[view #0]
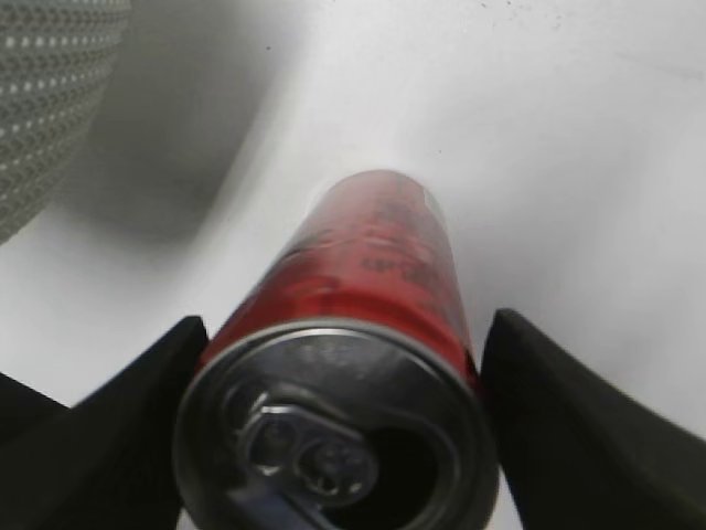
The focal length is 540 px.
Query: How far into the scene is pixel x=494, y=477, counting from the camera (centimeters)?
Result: I'd estimate 9.2 cm.
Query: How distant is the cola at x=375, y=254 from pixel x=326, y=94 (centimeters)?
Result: ~11.2 cm
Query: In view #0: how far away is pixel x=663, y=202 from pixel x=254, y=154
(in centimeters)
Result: About 16.2 cm, straight-line.
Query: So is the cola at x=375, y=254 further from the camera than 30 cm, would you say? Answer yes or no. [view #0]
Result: No
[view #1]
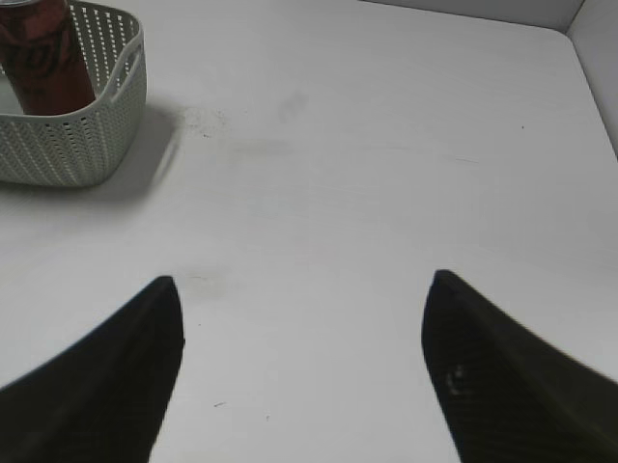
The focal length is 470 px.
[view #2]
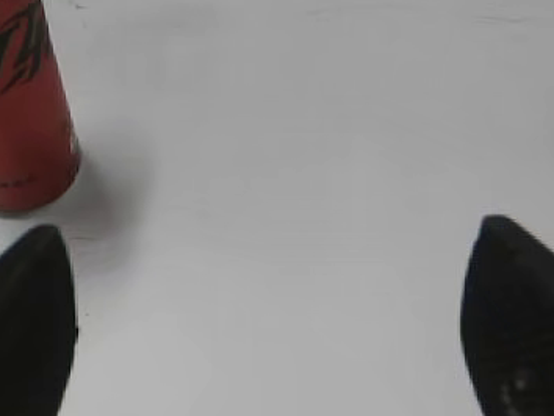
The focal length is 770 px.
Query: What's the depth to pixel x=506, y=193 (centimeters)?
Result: Its depth is about 37.8 cm.
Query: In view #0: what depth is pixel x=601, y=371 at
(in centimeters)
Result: Roughly 23.2 cm.
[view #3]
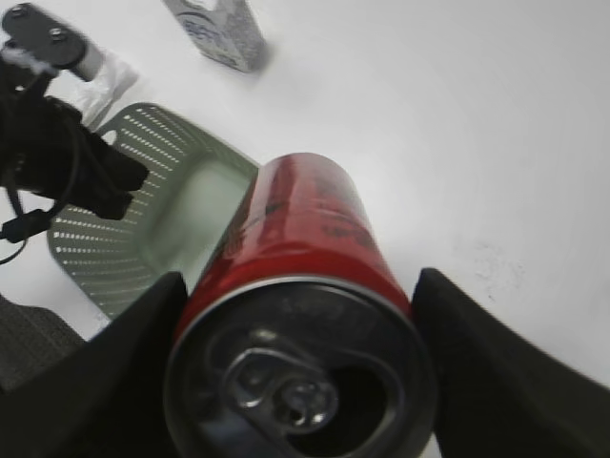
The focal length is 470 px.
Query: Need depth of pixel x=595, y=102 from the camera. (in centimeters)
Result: About 41.3 cm from the camera.
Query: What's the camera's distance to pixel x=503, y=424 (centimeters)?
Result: I'd say 7.5 cm.
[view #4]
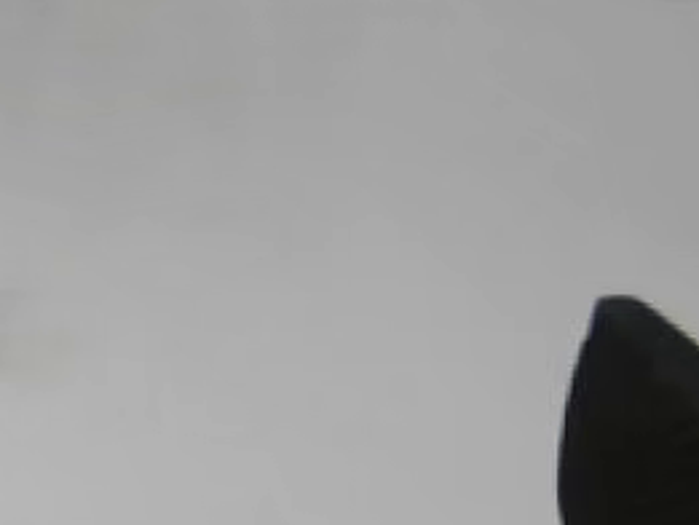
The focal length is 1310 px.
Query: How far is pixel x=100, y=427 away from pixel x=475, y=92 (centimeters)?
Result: Around 16.4 cm.
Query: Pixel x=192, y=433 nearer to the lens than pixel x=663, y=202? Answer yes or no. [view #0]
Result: Yes
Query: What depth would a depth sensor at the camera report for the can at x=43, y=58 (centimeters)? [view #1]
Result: It's 33.6 cm away.
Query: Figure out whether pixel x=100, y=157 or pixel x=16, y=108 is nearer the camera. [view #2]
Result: Pixel x=16, y=108.
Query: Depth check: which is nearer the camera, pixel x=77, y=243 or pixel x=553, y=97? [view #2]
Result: Pixel x=77, y=243 is closer.
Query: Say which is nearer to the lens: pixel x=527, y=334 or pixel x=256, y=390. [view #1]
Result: Pixel x=527, y=334 is nearer.
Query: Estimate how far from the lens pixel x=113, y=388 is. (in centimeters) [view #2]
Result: It's about 31.9 cm away.
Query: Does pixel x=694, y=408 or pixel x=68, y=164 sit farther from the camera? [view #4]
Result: Pixel x=68, y=164.
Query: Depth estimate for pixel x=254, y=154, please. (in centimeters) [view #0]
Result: The camera is 21.9 cm from pixel x=254, y=154.
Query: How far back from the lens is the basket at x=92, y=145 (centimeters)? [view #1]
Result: About 35.1 cm.
